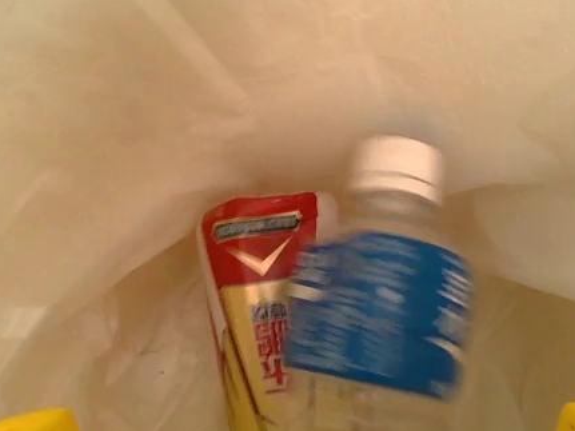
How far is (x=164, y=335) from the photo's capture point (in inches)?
11.16

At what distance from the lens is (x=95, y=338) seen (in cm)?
27.8

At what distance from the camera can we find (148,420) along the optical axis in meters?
0.27

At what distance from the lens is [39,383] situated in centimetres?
26.5

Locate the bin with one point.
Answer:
(87, 114)

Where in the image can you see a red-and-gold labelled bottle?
(254,327)

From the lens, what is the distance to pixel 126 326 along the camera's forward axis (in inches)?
11.23

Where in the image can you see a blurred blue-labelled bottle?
(379, 312)
